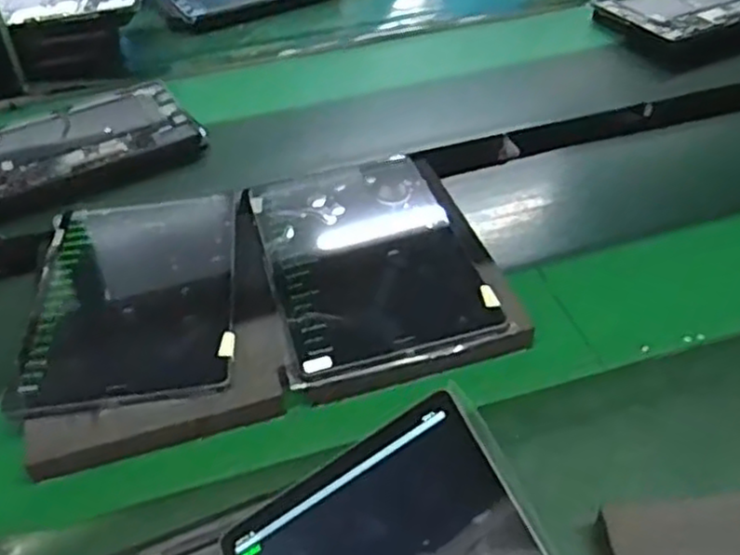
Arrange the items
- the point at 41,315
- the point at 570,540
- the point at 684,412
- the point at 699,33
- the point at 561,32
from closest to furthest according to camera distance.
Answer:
1. the point at 570,540
2. the point at 684,412
3. the point at 41,315
4. the point at 699,33
5. the point at 561,32

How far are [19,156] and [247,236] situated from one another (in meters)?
0.35

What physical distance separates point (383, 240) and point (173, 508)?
28.3 cm

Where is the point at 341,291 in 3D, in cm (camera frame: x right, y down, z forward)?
(-2.4, 1.2, 60.7)

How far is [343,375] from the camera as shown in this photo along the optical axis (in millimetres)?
544

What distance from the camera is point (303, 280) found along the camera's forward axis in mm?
621

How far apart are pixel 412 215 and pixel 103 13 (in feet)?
1.84

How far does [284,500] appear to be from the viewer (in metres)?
0.44

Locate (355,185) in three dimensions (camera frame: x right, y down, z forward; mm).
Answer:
(-14, -89, 707)

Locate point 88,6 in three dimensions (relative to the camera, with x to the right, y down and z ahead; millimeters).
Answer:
(-371, -356, 959)

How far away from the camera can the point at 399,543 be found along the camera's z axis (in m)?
0.68

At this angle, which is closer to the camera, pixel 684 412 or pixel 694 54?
pixel 684 412

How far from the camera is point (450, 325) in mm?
561

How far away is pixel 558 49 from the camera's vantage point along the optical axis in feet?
3.29

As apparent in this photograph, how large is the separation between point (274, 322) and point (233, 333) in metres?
0.03

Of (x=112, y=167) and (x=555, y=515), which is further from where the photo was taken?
(x=112, y=167)

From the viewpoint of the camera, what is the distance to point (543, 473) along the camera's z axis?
48.7 cm

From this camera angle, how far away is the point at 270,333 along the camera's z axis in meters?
0.57

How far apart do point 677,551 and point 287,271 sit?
365 mm

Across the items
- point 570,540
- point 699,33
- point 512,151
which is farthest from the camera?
point 699,33

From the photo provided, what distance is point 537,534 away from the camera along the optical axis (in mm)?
358

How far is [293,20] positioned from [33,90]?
397 mm

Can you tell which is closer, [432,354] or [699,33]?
[432,354]
